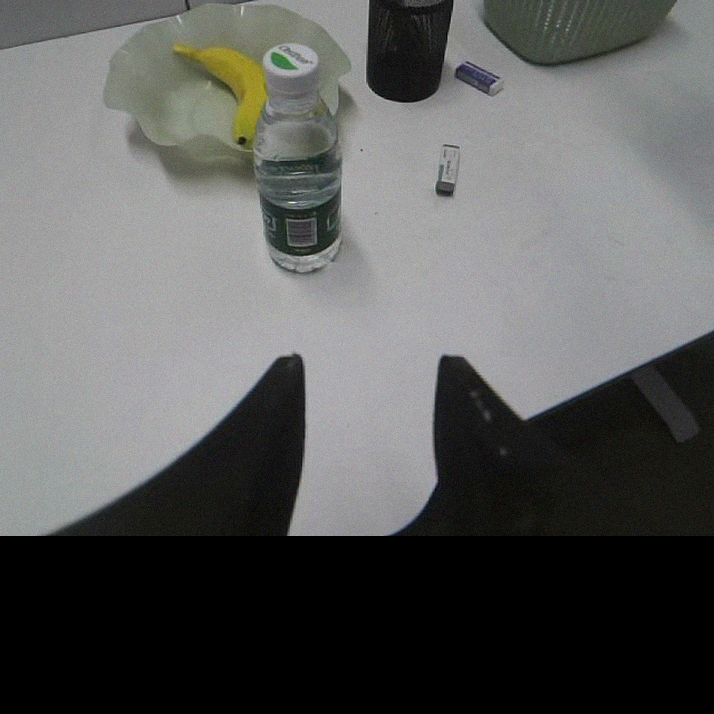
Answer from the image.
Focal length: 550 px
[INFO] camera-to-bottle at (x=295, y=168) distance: 0.335 m
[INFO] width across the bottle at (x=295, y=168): 0.055 m
